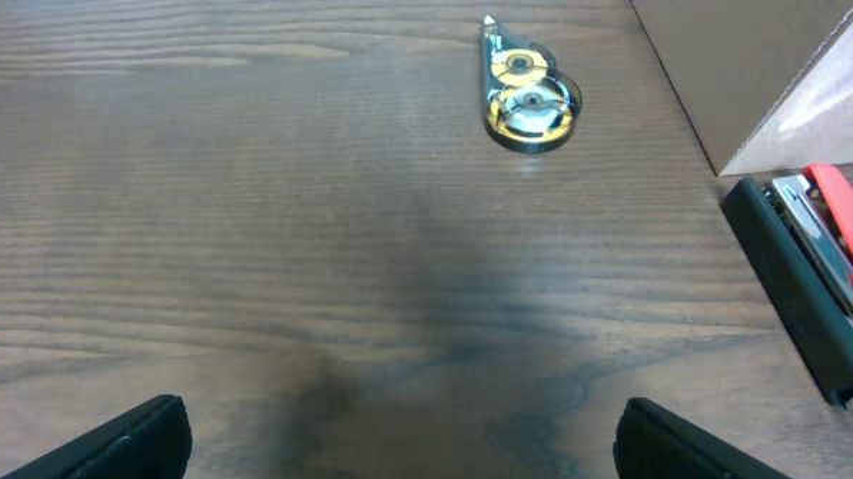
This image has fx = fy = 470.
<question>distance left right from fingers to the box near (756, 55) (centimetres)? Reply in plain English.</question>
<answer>Estimate: 14.6 centimetres right.</answer>
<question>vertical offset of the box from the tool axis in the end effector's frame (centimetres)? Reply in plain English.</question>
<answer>Moving 6.4 centimetres up aligns it.</answer>
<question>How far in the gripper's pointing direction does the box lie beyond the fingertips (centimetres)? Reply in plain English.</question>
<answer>About 13.5 centimetres along the axis.</answer>
